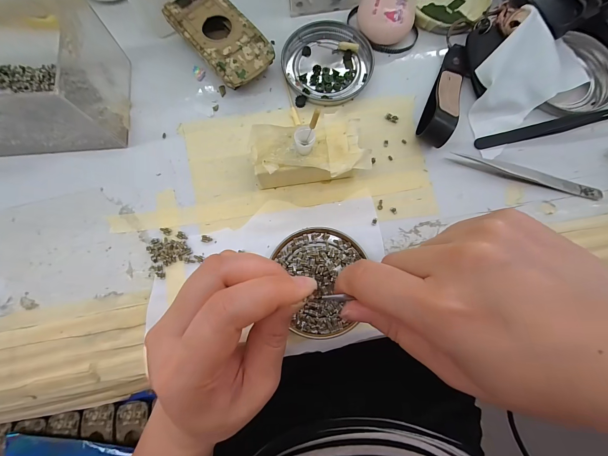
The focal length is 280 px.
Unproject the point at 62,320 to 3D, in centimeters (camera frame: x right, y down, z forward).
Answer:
(-18.0, 6.9, 20.5)

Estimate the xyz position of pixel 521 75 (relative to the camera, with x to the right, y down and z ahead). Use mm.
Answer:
(184, -129, 236)

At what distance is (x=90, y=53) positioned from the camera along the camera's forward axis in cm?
23.8

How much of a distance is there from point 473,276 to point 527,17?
0.829ft

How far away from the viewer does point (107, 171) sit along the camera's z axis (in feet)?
0.761

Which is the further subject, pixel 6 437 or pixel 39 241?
pixel 6 437

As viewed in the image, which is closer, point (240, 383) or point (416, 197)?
point (240, 383)

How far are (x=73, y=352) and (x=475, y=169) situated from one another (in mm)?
340

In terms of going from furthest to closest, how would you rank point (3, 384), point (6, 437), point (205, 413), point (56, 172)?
point (6, 437)
point (56, 172)
point (3, 384)
point (205, 413)

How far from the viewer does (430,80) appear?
24.8cm

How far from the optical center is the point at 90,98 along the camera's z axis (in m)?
0.240

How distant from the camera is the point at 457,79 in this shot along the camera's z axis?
242 millimetres

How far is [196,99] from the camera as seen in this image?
246mm

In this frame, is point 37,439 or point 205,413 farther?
point 37,439

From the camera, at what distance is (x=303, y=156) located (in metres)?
0.201

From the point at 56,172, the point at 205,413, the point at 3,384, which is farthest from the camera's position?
the point at 56,172

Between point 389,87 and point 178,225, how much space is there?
0.219m

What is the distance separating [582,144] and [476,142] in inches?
3.62

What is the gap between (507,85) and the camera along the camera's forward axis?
23.5 centimetres

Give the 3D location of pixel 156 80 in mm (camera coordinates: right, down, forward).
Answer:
(-133, -133, 249)

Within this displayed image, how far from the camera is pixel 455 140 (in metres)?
0.239

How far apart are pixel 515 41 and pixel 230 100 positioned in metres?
0.239

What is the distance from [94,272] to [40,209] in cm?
7.2
